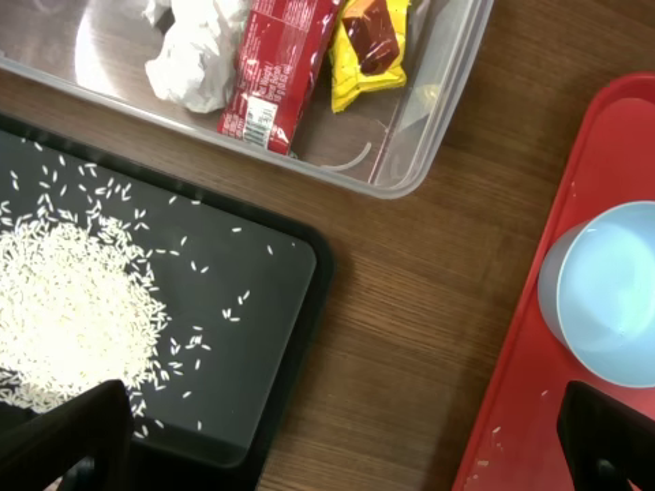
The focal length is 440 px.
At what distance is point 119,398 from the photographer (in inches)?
3.68

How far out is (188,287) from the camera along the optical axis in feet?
0.970

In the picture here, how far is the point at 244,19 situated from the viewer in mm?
256

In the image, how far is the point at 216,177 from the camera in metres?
0.299

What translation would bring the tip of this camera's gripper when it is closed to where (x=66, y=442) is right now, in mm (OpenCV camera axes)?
(-48, -1, -19)

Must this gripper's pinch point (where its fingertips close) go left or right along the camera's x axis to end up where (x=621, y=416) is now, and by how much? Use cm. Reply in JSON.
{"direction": "right", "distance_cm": 4.7}

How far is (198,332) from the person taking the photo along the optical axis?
0.974 feet

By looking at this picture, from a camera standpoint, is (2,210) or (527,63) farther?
(527,63)

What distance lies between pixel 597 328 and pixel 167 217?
311 mm

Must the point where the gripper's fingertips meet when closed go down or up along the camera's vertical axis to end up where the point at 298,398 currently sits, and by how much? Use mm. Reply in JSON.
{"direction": "down", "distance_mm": 72}

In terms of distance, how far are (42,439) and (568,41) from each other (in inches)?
14.66

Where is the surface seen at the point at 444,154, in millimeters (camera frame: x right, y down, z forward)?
(82, -64, 308)

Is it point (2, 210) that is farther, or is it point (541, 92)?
point (541, 92)

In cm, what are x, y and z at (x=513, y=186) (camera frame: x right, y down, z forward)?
(13.4, -4.3, 31.2)

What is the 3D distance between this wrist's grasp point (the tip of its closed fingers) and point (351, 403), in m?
0.227

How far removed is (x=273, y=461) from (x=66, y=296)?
6.91 inches

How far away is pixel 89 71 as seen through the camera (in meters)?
0.293

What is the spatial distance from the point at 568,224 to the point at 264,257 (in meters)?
0.218

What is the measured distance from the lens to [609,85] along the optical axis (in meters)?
0.297

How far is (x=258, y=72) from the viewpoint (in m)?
0.260

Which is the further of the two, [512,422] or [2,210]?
[512,422]

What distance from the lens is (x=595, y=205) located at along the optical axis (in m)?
0.313

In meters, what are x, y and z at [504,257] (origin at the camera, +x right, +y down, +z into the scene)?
(0.127, 0.008, 0.312)

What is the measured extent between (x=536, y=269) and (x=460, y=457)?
14.6 cm
